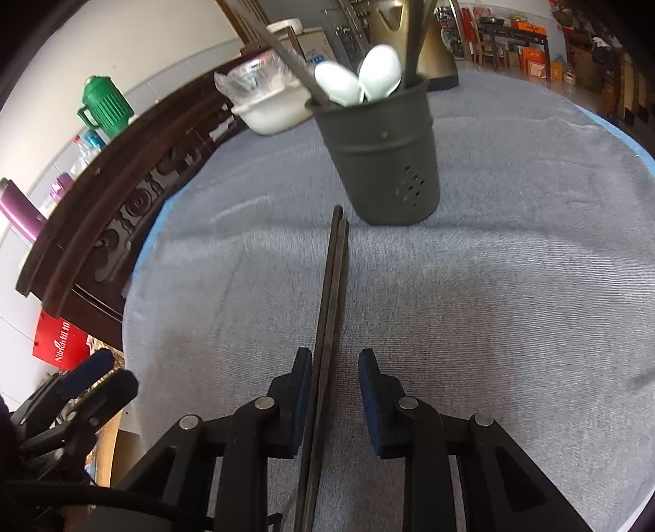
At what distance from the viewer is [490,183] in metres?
0.17

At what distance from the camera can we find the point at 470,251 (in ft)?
0.47

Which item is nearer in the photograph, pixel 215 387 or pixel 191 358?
pixel 215 387

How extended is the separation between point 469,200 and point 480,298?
0.09 metres

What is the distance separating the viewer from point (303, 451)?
110mm

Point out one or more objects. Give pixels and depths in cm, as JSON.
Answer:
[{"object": "dark grey utensil holder", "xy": [385, 155], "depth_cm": 13.2}]

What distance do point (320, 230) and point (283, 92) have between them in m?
0.29

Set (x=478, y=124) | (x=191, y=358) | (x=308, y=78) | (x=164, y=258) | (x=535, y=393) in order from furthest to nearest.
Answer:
(x=164, y=258), (x=478, y=124), (x=191, y=358), (x=308, y=78), (x=535, y=393)

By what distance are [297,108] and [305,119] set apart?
0.03 m

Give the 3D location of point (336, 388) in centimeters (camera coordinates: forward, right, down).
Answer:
(12.8, 0.5, 6.7)

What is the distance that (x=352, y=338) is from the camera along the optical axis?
0.467 ft

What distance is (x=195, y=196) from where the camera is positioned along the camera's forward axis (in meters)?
0.37

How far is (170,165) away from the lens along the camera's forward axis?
0.43m

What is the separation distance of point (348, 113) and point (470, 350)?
0.460 ft

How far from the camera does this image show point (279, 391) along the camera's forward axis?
8.3 cm

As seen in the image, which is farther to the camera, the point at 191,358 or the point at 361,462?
the point at 191,358

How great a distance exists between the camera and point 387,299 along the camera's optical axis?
149 mm

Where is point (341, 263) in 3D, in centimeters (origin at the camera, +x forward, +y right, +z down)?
(17.5, 1.0, -0.2)
